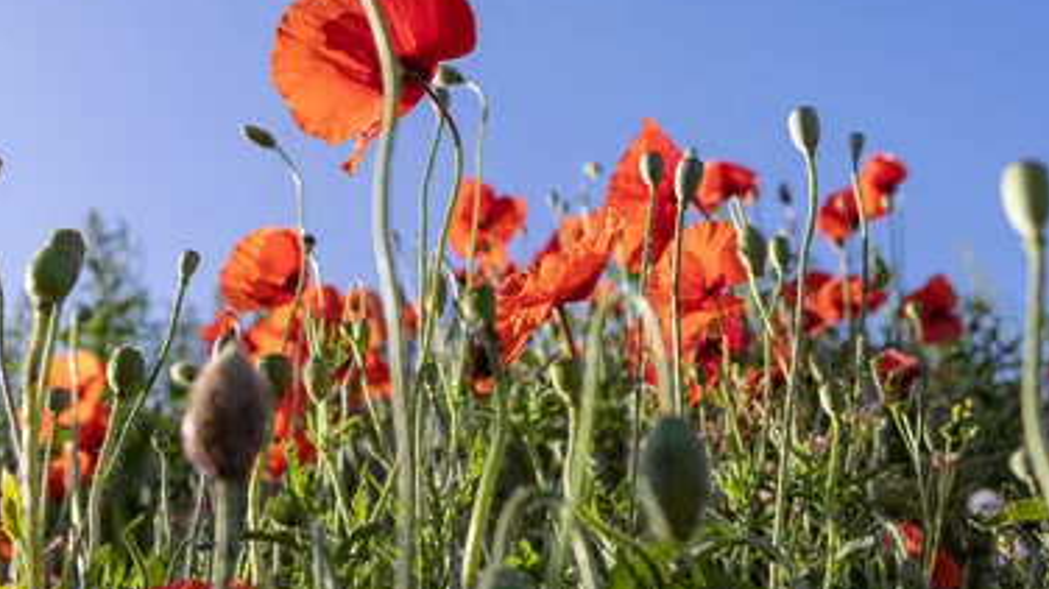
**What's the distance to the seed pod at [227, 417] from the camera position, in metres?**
about 0.365 metres

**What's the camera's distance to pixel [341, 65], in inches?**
about 23.9 inches

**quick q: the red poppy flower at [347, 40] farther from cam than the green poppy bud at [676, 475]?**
yes

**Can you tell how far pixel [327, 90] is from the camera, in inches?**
about 24.3 inches

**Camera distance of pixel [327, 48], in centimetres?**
about 60.4 centimetres

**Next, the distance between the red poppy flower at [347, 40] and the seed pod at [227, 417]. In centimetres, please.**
about 24.4 centimetres

